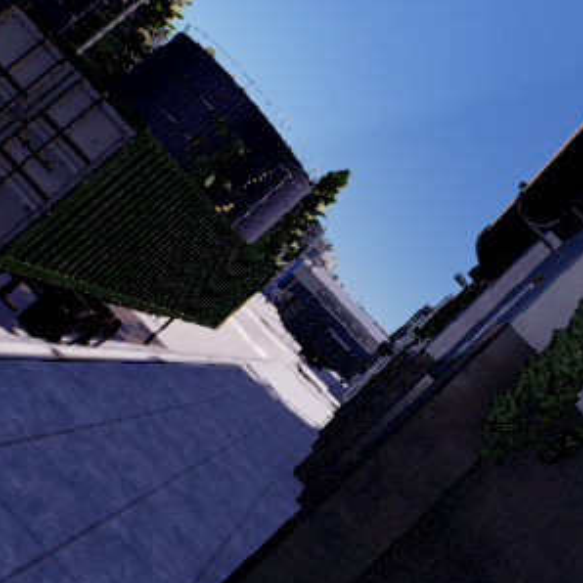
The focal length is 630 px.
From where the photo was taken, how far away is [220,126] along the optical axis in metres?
56.2

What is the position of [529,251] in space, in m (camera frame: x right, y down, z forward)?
(6.82, -1.13, 17.00)

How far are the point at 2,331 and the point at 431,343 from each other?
417 inches

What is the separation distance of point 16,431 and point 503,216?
39.0 ft

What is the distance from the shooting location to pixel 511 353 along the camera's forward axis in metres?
7.11

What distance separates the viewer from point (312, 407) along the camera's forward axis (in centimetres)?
3287

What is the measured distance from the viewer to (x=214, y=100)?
56215 mm

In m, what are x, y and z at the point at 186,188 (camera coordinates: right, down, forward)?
(-1.50, -1.54, 10.16)

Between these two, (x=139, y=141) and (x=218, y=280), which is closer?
(x=139, y=141)

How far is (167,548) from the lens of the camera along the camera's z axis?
26.3 feet

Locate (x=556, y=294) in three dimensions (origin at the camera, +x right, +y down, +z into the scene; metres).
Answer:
(3.22, 0.04, 7.13)

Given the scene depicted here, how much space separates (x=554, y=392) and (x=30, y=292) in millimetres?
9893

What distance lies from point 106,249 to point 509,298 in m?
9.89

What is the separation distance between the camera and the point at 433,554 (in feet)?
24.3

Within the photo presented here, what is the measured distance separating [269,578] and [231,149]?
52.1 meters

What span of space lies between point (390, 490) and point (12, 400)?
4615 mm

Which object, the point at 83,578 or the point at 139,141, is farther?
the point at 139,141

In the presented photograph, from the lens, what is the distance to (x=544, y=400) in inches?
267

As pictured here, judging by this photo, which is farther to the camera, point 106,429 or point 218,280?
point 218,280

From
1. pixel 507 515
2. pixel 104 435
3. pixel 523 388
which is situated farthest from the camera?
pixel 104 435

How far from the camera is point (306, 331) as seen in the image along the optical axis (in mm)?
60086

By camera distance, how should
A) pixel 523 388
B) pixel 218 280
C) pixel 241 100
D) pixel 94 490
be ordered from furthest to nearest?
pixel 241 100 → pixel 218 280 → pixel 94 490 → pixel 523 388

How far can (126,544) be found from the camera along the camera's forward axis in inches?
289
